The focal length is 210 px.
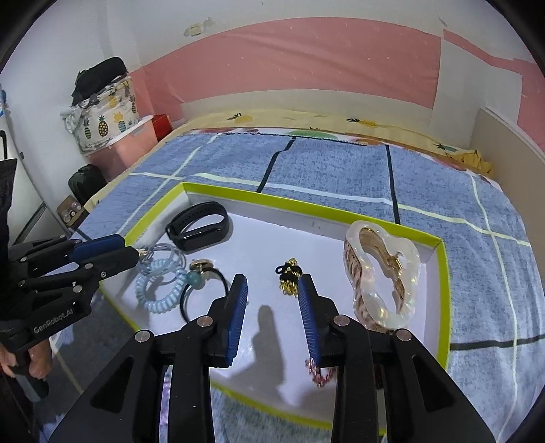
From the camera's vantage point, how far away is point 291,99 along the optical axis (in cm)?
108.5

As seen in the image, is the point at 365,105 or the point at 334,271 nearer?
the point at 334,271

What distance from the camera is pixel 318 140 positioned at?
321mm

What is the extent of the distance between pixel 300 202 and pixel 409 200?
148mm

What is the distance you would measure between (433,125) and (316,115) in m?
0.722

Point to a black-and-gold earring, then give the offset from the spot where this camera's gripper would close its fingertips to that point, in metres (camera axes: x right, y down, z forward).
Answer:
(290, 276), offset (0.013, -0.001, 0.025)

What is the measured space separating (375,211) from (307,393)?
186mm

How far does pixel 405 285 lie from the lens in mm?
112

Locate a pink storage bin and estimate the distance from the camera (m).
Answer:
(119,150), 0.960 m

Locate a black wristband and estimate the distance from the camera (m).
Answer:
(198,230), 0.188 m

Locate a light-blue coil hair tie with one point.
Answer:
(158, 290)

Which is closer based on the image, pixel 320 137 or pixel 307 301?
pixel 307 301

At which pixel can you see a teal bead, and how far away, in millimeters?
(197, 280), 161 millimeters

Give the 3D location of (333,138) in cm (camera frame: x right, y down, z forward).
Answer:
(10.7, -15.5, 32.7)

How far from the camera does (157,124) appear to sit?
1.227 metres

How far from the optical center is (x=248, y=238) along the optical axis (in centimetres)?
19.8

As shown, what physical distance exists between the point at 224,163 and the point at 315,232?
7.29 inches

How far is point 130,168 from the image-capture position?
0.992 metres

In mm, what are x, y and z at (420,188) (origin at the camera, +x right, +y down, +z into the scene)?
(200, -55, 226)

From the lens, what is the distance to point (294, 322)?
0.459 feet

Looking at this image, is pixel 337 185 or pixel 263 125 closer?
pixel 337 185

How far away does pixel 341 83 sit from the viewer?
0.905m
